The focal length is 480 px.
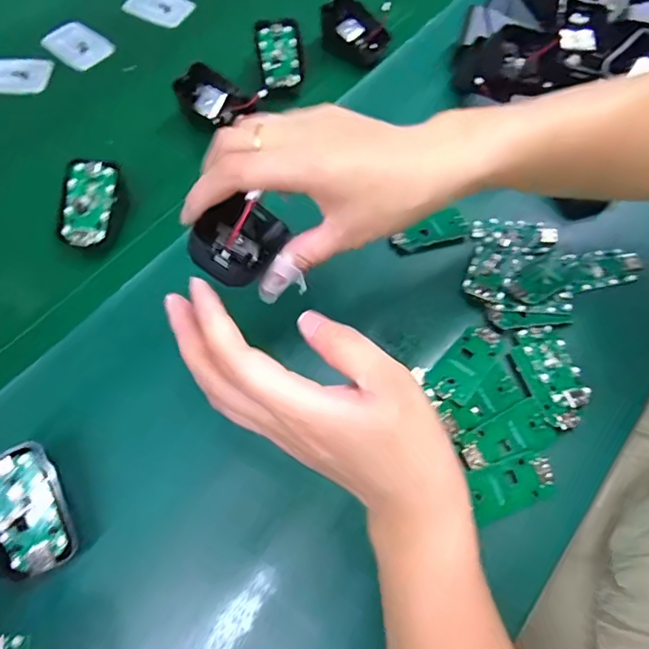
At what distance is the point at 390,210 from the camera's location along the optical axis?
0.243 metres

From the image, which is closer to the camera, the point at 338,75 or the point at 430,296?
the point at 430,296

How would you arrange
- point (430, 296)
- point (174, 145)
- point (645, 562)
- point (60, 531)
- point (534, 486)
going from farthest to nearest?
point (174, 145) → point (430, 296) → point (534, 486) → point (60, 531) → point (645, 562)

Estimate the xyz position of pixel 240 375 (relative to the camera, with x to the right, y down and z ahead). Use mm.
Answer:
(-35, 22, 201)

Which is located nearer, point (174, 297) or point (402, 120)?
point (174, 297)

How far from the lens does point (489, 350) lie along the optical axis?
335 millimetres

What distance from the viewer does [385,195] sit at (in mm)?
239

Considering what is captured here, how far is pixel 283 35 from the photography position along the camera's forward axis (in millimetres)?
453

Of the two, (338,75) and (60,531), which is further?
(338,75)

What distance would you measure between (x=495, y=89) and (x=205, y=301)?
1.094ft

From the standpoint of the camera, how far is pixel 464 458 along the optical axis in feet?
1.003

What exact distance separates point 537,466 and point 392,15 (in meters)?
0.585

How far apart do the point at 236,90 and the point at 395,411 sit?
36.1 centimetres

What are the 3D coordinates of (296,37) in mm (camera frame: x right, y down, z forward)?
(-27, -272, 454)

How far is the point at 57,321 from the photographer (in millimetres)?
359

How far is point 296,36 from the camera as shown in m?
0.453

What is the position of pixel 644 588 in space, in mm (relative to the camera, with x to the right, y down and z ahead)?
(141, 116, 211)

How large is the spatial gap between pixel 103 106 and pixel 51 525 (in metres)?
0.388

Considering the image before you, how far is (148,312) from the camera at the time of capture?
1.272ft

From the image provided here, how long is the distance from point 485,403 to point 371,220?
0.156 metres

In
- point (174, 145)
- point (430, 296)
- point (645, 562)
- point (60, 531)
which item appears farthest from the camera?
point (174, 145)

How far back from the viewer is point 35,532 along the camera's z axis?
0.271m

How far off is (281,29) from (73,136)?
0.738ft
